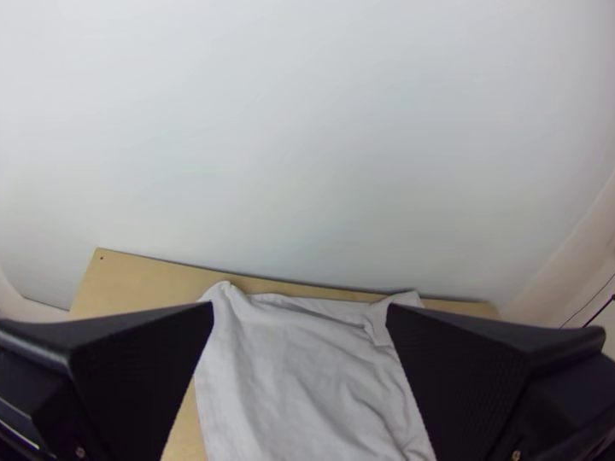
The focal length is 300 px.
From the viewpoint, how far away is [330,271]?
69.0 centimetres

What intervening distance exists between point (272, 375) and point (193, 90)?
488 millimetres

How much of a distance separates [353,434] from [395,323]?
1.580ft

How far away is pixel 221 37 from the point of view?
325 mm

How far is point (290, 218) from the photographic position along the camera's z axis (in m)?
0.57

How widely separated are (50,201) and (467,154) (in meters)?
0.85

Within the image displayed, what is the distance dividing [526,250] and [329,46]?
89.2cm

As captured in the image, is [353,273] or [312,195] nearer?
[312,195]

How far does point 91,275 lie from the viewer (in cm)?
47.7

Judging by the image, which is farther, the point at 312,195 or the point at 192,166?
the point at 312,195

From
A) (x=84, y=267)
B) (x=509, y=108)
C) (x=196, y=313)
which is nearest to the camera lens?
(x=196, y=313)

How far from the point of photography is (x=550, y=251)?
0.85 meters

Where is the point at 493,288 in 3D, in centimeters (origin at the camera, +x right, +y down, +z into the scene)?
(67.6, 20.7, 90.6)

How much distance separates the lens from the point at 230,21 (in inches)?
12.26

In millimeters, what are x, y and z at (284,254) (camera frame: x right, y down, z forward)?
(-50, 52, 628)

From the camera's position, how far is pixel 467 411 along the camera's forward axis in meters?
0.05

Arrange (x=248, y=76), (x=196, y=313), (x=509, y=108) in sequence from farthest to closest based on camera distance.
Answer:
(x=509, y=108), (x=248, y=76), (x=196, y=313)

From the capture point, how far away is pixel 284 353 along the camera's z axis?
526 mm

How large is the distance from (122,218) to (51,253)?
273 millimetres

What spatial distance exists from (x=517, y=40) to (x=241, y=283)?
739 mm

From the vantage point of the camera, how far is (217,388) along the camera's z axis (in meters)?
0.43

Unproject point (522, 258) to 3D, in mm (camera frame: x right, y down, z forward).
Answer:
(743, 93, 821)

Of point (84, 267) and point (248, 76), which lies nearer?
point (248, 76)
